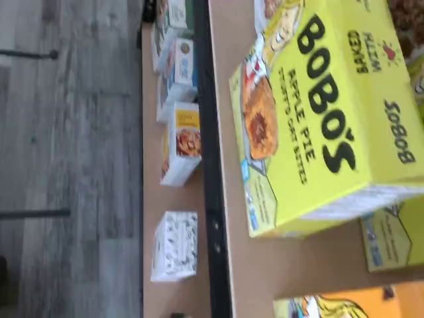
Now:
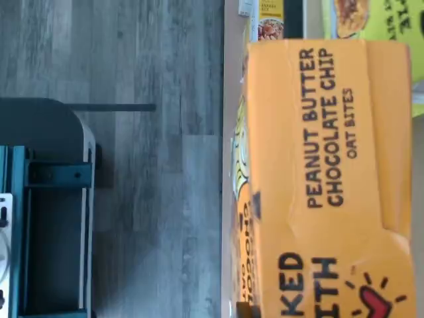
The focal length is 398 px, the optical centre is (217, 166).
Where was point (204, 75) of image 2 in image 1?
[123, 178]
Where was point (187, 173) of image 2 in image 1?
[105, 281]
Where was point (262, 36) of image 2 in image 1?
[181, 144]
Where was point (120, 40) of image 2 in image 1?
[34, 145]
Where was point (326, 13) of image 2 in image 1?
[239, 136]
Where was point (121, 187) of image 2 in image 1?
[28, 303]
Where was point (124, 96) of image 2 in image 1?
[35, 202]
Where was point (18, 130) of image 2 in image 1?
out of view
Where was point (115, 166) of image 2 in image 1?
[22, 280]
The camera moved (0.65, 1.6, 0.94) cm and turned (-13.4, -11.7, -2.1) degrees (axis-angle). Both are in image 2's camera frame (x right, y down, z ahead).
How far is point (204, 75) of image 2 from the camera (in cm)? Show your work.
Same point in image 1: (123, 178)
Lens distortion: small
Corrected for the turn = (123, 178) rotated by (13.4, 11.7, 2.1) degrees = (207, 82)
Disparity in y = 82 - 75 = 7 px, too small to triangulate
Estimated depth ≈ 106.6 cm
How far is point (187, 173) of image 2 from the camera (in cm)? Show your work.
Same point in image 1: (105, 281)
Lens distortion: small
Corrected for the turn = (105, 281) rotated by (13.4, 11.7, 2.1) degrees = (190, 180)
Disparity in y = 180 - 173 = 7 px, too small to triangulate
Estimated depth ≈ 102.9 cm
